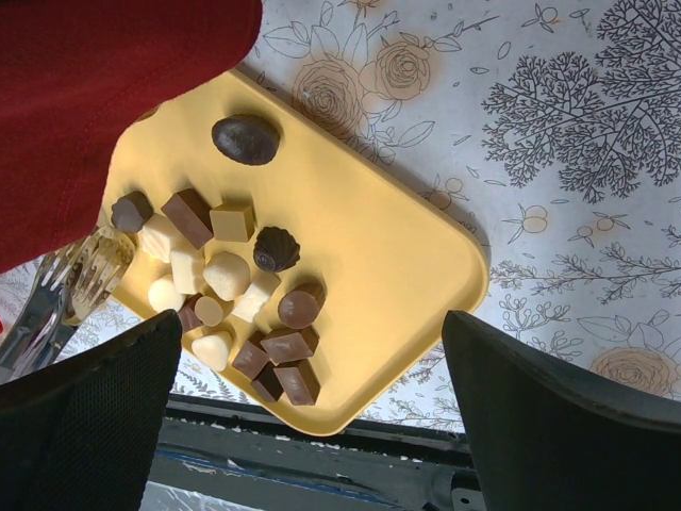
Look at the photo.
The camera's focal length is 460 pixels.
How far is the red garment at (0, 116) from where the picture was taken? around 111mm
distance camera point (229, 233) around 278mm
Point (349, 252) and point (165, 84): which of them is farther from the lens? point (349, 252)
